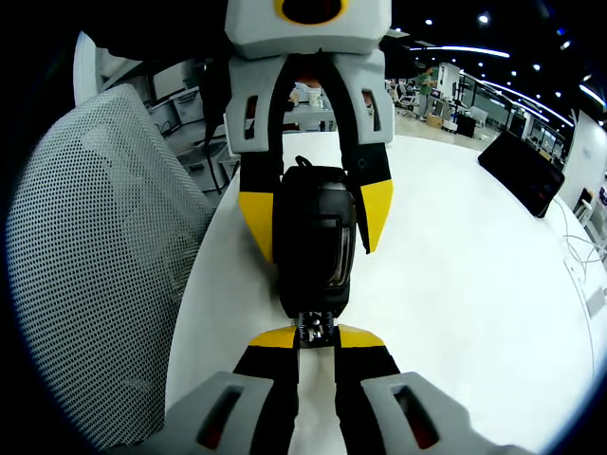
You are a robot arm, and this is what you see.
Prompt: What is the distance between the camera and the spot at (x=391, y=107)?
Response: 10 cm

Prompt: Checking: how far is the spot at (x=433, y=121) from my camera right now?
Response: 306 cm

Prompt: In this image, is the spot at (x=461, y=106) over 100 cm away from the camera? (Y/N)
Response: Y

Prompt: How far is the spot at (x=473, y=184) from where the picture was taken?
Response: 28 cm

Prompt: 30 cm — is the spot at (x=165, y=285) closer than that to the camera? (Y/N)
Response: Y

